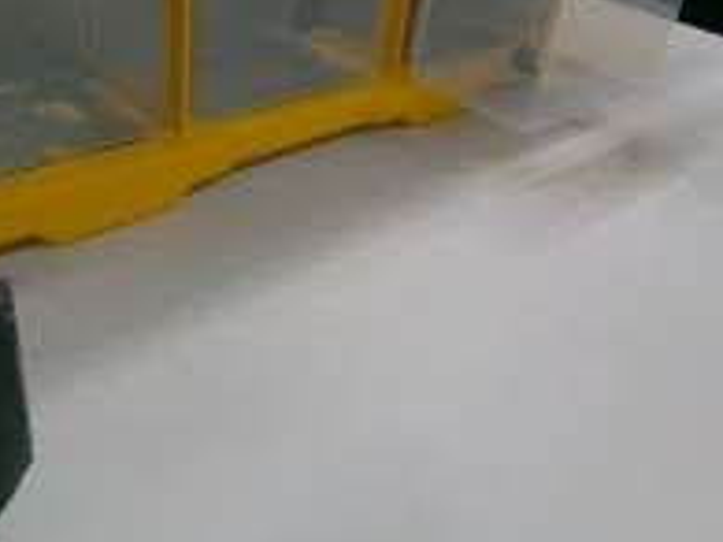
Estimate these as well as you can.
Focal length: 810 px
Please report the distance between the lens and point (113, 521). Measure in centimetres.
Approximately 19.3 cm
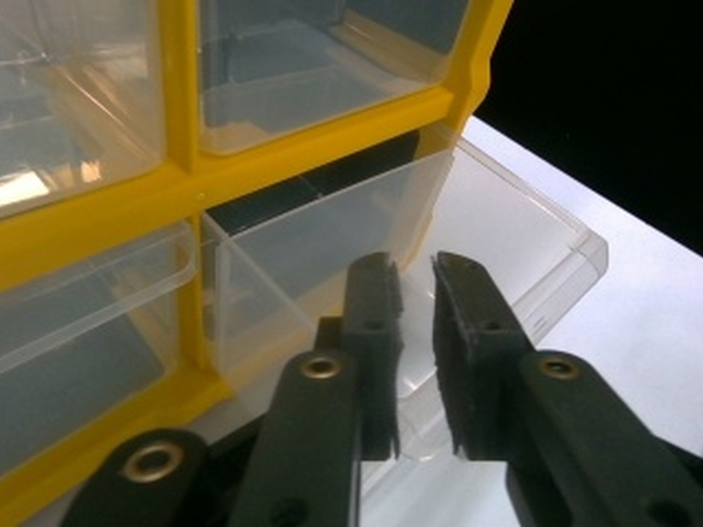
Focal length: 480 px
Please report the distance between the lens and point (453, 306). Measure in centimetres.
Approximately 8.9 cm
